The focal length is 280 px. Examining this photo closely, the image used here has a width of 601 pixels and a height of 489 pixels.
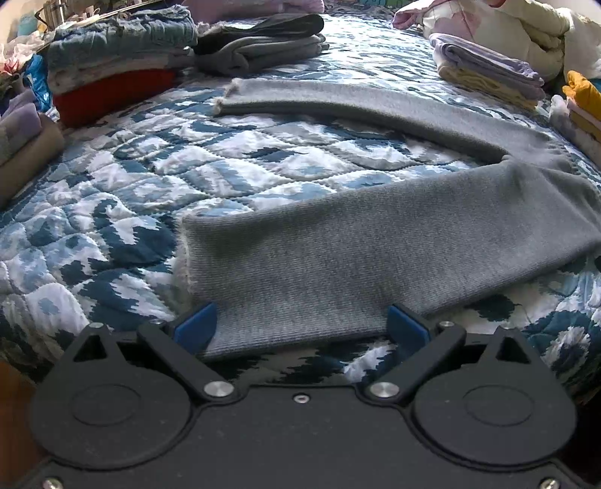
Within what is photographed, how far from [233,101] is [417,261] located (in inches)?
9.54

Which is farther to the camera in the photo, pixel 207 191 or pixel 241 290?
pixel 207 191

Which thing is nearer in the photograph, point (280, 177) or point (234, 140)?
point (280, 177)

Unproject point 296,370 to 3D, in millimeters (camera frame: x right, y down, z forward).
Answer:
(-4, 67, 134)

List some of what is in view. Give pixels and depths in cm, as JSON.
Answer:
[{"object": "grey trousers", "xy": [338, 241], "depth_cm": 16.2}]

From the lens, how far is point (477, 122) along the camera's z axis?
290 mm

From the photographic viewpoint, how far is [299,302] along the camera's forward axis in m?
0.143

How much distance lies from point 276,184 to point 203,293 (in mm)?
97

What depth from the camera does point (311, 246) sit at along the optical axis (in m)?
0.159

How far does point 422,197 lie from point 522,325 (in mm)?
121

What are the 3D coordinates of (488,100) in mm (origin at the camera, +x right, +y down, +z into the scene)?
(350, -266, 393)

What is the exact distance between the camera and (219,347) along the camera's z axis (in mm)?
122

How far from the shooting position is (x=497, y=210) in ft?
0.622

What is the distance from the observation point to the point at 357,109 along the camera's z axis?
25.6 centimetres

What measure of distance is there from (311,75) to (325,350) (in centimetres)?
37.4

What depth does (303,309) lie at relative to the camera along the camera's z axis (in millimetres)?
141

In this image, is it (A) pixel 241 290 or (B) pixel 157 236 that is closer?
(A) pixel 241 290

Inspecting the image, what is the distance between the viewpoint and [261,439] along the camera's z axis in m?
0.045
